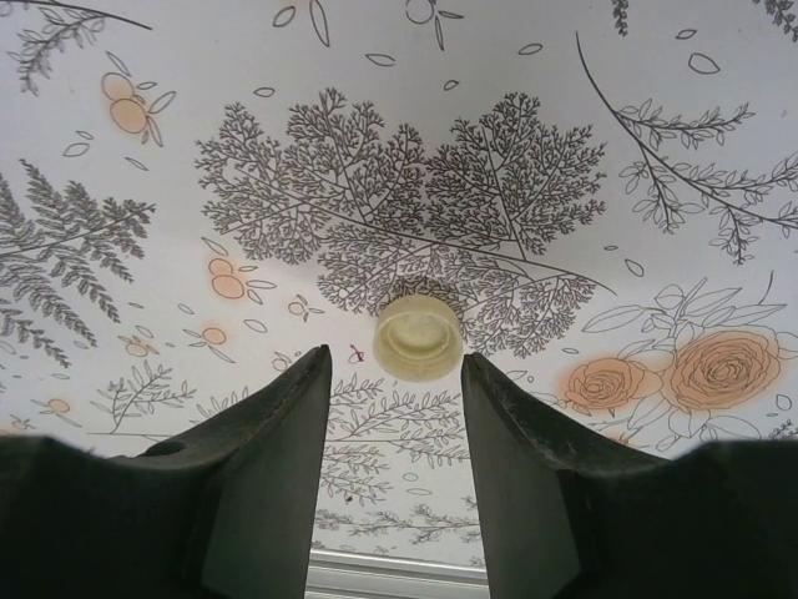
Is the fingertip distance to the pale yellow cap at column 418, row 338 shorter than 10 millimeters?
No.

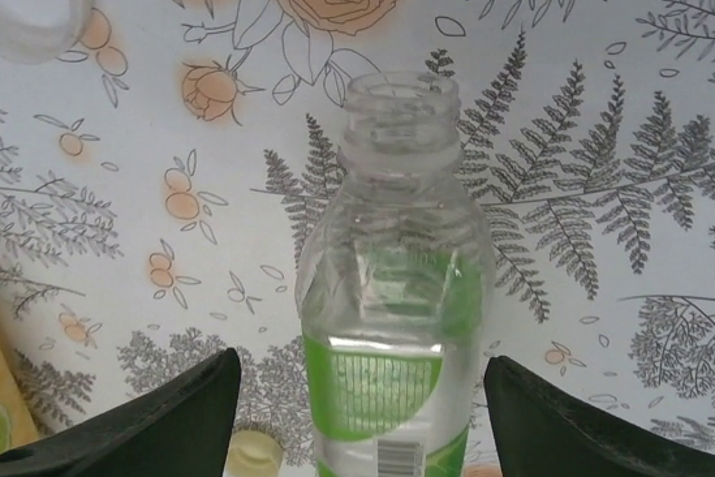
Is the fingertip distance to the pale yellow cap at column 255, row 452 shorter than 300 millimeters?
Yes.

